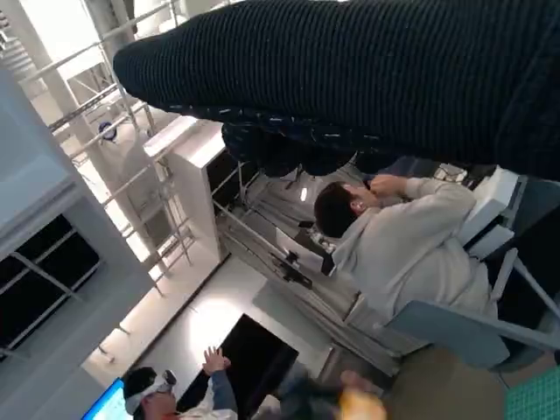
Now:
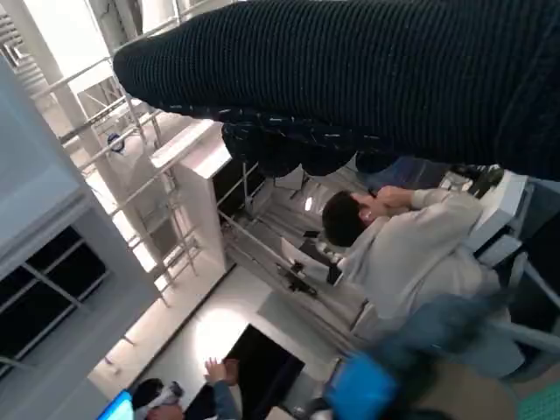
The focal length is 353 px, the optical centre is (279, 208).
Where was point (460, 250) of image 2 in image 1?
[450, 242]
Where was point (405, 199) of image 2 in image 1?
[398, 188]
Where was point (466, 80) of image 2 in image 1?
on the gripper
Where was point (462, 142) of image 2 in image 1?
on the gripper
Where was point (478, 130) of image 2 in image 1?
on the gripper
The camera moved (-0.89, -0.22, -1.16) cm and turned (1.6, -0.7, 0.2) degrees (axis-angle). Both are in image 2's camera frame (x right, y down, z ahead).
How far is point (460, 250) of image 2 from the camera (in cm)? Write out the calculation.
In image 1: (450, 242)
Lens distortion: small
Corrected for the turn = (450, 242) rotated by (-1.6, 0.7, -0.2) degrees = (456, 252)
Parallax in x = 456 − 460 = -4 px, too small to triangulate
Estimated depth ≈ 107.7 cm
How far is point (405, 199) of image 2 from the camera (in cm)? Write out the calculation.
In image 1: (398, 188)
Lens distortion: small
Corrected for the turn = (398, 188) rotated by (-1.6, 0.7, -0.2) degrees = (403, 197)
Parallax in x = 403 − 405 = -2 px, too small to triangulate
Estimated depth ≈ 130.2 cm
